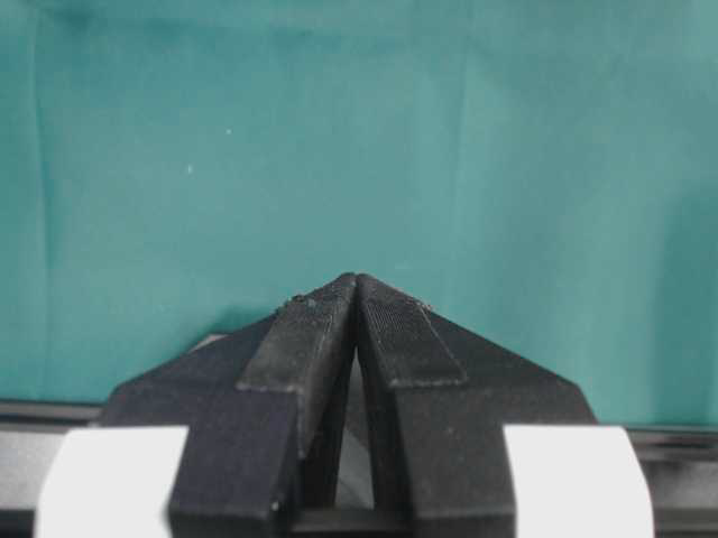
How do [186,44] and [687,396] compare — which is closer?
[186,44]

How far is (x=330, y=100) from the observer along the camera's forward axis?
399mm

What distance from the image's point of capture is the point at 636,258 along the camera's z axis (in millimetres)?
425

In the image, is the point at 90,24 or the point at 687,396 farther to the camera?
the point at 687,396

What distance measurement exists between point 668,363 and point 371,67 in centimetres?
25.4

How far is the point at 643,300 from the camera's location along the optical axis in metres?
0.43

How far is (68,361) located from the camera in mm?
414

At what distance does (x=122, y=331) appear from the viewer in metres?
0.41

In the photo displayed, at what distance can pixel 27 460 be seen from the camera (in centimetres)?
42.2

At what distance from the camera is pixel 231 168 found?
40.2cm

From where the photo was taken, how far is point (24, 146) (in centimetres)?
39.3

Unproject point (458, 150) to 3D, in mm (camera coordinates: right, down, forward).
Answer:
(64, -65, 408)

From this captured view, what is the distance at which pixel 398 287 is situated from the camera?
0.42 metres

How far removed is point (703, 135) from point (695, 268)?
79 millimetres

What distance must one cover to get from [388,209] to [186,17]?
0.502ft

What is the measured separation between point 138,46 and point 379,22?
0.435ft

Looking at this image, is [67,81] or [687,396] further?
[687,396]

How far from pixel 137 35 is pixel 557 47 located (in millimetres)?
233

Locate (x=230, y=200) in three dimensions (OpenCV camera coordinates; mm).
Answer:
(-66, -37, 405)

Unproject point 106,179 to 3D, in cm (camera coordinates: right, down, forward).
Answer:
(-13.4, -4.7, 39.9)

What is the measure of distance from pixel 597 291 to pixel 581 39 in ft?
0.48
